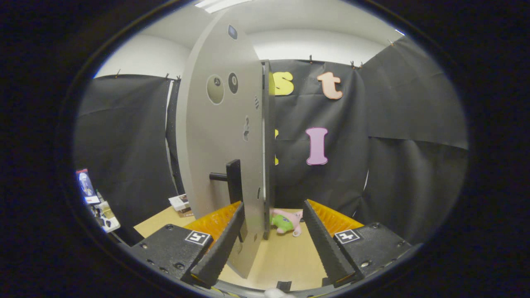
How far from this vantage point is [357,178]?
95.8 centimetres

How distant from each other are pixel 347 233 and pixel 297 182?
1035 mm

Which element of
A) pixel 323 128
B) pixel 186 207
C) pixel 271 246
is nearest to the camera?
pixel 271 246

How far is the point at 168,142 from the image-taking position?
44.78 inches

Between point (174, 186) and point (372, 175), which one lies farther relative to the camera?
point (174, 186)

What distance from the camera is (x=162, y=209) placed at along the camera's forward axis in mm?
966

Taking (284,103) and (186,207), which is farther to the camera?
(284,103)

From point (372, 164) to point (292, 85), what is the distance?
0.969m

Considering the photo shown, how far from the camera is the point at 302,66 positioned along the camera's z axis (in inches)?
35.86

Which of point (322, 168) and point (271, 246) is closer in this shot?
point (271, 246)

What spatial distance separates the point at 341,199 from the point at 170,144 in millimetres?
1751

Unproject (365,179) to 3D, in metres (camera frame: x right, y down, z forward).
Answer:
(0.839, 0.256, 0.939)

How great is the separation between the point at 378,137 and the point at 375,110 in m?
0.251

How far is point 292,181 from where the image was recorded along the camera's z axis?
107.6 cm

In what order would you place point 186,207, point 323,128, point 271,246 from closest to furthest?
point 271,246 → point 186,207 → point 323,128

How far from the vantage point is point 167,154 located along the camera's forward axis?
3.684ft

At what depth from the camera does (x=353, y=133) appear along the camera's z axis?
3.031 feet

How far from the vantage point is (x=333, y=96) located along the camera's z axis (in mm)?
903

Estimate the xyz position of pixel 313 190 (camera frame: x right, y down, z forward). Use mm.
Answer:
(377, 353, 1061)

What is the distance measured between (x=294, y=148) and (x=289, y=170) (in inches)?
8.16

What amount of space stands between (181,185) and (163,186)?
20.7 centimetres

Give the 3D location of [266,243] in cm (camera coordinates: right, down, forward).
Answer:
(-1.3, 55.7, 59.2)

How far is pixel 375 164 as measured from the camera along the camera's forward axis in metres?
0.816
